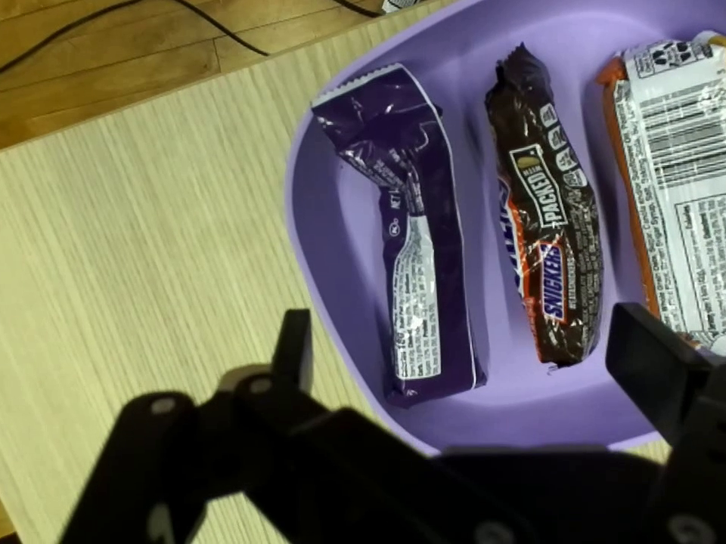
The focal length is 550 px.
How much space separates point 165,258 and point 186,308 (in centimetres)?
2.7

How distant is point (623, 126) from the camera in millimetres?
197

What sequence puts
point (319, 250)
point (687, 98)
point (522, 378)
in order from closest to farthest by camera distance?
point (687, 98) < point (319, 250) < point (522, 378)

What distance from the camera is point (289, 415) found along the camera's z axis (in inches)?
4.00

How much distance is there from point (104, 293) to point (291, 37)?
0.773 m

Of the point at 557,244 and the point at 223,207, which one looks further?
the point at 223,207

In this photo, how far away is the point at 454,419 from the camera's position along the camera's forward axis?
255 mm

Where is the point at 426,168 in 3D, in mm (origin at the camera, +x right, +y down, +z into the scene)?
(24, -39, 206)

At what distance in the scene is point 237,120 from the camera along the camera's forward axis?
0.802 feet

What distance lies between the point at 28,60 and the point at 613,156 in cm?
112.9

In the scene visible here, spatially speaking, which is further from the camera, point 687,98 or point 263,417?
point 687,98

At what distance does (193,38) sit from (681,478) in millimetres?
1044

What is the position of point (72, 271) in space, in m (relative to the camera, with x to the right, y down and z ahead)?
(-0.148, 0.000, 0.279)

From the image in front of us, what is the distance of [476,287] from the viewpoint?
0.247 meters

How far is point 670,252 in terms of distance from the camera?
0.663 ft

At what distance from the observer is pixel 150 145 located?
0.833 ft

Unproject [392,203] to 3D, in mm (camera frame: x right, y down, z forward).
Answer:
(12, -28, 222)

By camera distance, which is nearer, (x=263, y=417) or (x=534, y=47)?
(x=263, y=417)

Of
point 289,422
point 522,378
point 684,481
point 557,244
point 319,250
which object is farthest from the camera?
point 522,378

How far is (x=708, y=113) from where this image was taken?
0.186 m

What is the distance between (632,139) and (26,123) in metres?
1.161

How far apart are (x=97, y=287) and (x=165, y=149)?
0.082 meters

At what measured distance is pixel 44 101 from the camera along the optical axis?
1.036m
